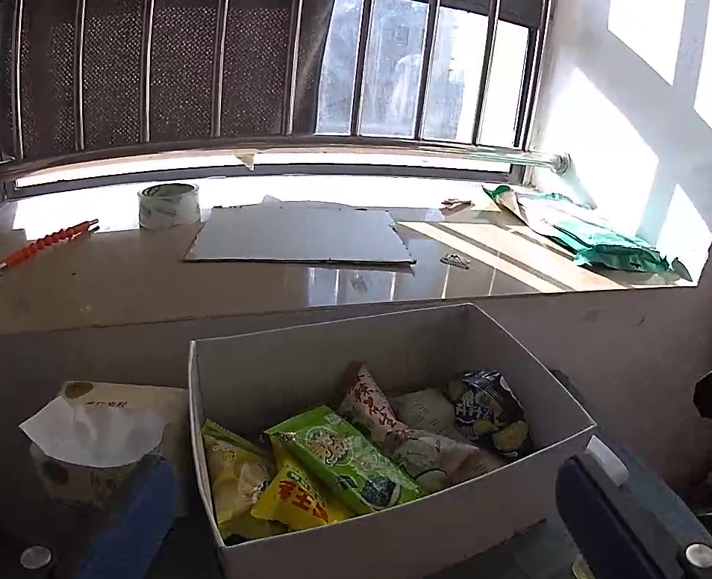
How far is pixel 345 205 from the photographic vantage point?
760mm

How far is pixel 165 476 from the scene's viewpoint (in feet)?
0.323

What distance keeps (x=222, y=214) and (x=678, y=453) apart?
48.27 inches

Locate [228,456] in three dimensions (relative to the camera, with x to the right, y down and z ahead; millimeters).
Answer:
(-102, 130, 336)

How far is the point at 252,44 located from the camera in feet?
2.312

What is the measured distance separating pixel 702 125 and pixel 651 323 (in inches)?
14.24

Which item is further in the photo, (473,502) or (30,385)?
(30,385)

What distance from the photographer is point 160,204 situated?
610mm

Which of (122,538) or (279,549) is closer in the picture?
(122,538)

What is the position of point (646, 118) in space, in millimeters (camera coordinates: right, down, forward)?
(545, -337, 702)

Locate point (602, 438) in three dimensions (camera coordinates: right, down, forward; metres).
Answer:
(0.293, 0.173, 0.467)

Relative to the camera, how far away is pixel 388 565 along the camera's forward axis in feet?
0.900

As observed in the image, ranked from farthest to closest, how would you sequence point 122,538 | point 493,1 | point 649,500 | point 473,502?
point 493,1 > point 649,500 > point 473,502 > point 122,538

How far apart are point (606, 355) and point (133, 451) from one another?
0.638m

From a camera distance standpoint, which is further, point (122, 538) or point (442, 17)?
point (442, 17)

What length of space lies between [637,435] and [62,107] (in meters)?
1.283

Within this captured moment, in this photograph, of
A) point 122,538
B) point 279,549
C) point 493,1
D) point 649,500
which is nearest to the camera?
point 122,538

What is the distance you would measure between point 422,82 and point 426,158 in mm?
234

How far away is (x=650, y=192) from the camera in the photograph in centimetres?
72.5

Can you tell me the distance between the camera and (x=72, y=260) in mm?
508

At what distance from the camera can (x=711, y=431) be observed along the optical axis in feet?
3.193

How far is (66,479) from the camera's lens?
0.978ft

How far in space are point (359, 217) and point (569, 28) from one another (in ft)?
2.331
